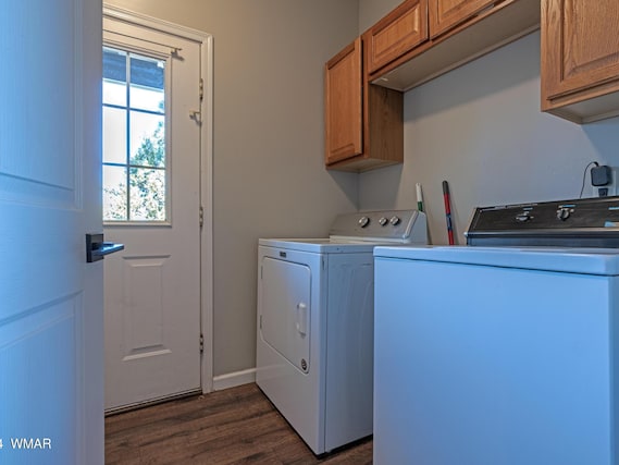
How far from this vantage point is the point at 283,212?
229 centimetres

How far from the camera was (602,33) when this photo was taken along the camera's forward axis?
103 centimetres

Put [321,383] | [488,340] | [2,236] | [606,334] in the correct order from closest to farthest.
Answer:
[2,236] → [606,334] → [488,340] → [321,383]

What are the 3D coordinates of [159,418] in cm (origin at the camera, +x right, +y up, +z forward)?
(-79, -98, 177)

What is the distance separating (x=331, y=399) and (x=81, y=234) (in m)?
1.18

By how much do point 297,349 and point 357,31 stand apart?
2.33 meters

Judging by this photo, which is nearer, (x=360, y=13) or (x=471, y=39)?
(x=471, y=39)

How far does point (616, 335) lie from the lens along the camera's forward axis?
621 millimetres

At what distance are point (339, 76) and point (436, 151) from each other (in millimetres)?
842

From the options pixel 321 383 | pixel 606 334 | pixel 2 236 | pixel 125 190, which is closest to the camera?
pixel 2 236

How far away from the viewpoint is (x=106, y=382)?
1.80 meters

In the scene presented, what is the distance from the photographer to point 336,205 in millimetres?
2495

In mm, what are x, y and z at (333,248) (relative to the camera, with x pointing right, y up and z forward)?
(106, -72, 1477)

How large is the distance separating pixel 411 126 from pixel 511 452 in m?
1.79

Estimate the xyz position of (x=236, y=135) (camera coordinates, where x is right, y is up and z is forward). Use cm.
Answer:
(-47, 62, 213)

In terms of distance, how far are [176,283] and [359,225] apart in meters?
1.18

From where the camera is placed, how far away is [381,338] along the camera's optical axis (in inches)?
44.8

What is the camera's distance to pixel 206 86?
2033 millimetres

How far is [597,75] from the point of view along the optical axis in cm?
104

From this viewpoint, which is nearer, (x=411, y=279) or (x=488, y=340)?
(x=488, y=340)

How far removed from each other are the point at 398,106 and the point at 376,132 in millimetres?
265

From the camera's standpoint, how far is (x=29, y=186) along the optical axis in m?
0.58
